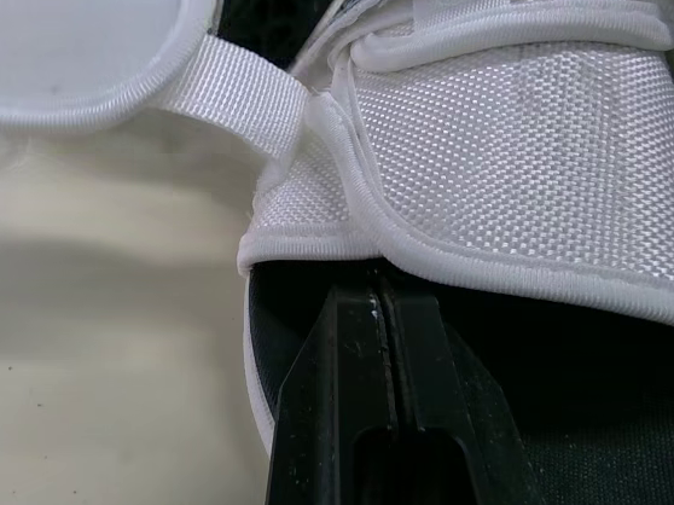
How far off is the broad strap at <510, 141> from whoever took this picture? Measure in meters. -> 0.084 metres
Please tell me the depth of point <151, 393> as seen from the camera. Measure in meters. -> 0.104 metres
Is point <18, 283> at a shallower depth than point <423, 108>? -> Nope
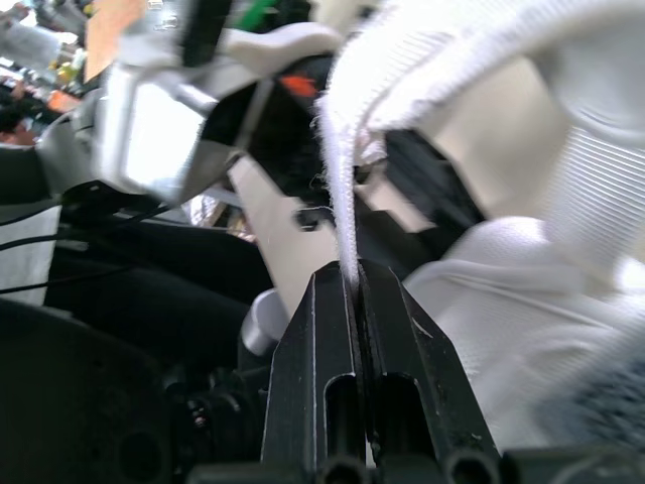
How far off is point <404, 364> from whoever took this picture? Measure in meters. -> 0.061 metres
Please tell me the depth of point <304, 172> as seen from the camera. Measure in meters. -> 0.168 metres
Is point <257, 235> at a shallower depth than point <239, 380>? -> Yep
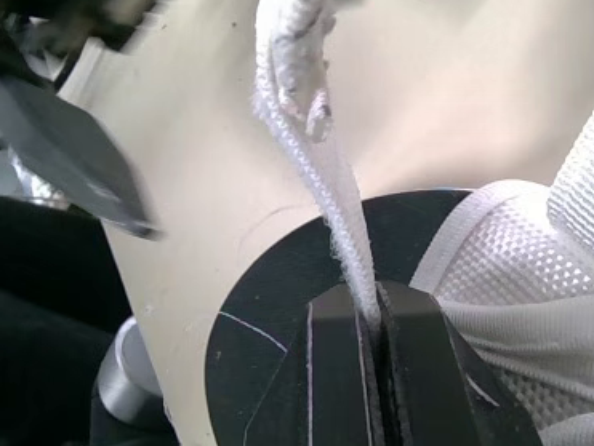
How far off is point <586, 7> from whoever took this picture? Measure in meters. -> 0.142 metres
Please tell me the depth of point <322, 437> as seen from the camera. Measure in meters. -> 0.062 metres
Is point <573, 19> at a shallower depth than point <537, 314>? -> Nope
